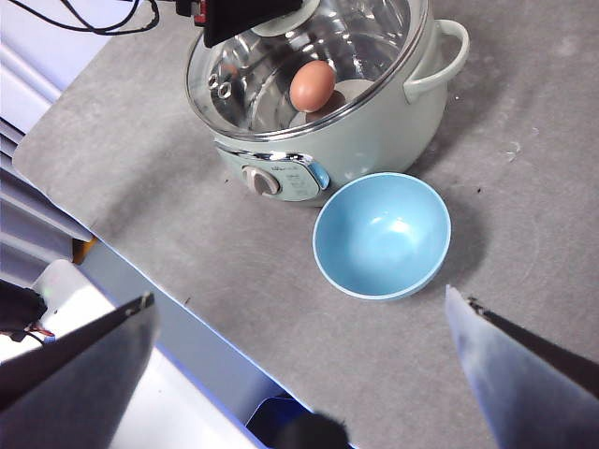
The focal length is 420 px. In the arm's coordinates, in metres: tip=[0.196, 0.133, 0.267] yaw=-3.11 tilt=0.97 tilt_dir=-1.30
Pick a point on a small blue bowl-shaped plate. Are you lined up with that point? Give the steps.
Small blue bowl-shaped plate: pixel (382, 234)
Going straight down, the gripper lands at: (409, 417)
Gap right in the picture ≈ -0.004 m
Gap up in the picture ≈ 0.162 m
Picture right, in the arm's axes = (cos(yaw), sin(yaw)) = (cos(-3.11), sin(-3.11)) = (-1.000, -0.032)
Picture up, in the arm's axes = (-sin(yaw), cos(yaw)) = (0.032, -1.000)
Move = gap right × picture right + gap up × picture up = -0.004 × (-1.000, -0.032) + 0.162 × (0.032, -1.000) = (0.009, -0.162) m
New position = tip + move = (0.196, 0.133) + (0.009, -0.162) = (0.205, -0.029) m
Length of the move = √(0.009² + (-0.162)²) = 0.162 m
Lined up (within 0.02 m)? 0.162 ≥ 0.02, so no
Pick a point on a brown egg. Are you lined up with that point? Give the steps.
Brown egg: pixel (313, 85)
Going straight down, the gripper lands at: (409, 417)
Gap right in the picture ≈ -0.049 m
Gap up in the picture ≈ 0.298 m
Picture right, in the arm's axes = (cos(yaw), sin(yaw)) = (cos(-3.11), sin(-3.11)) = (-1.000, -0.032)
Picture up, in the arm's axes = (-sin(yaw), cos(yaw)) = (0.032, -1.000)
Move = gap right × picture right + gap up × picture up = -0.049 × (-1.000, -0.032) + 0.298 × (0.032, -1.000) = (0.059, -0.296) m
New position = tip + move = (0.196, 0.133) + (0.059, -0.296) = (0.255, -0.163) m
Length of the move = √(0.059² + (-0.296)²) = 0.302 m
Lined up (within 0.02 m)? 0.302 ≥ 0.02, so no
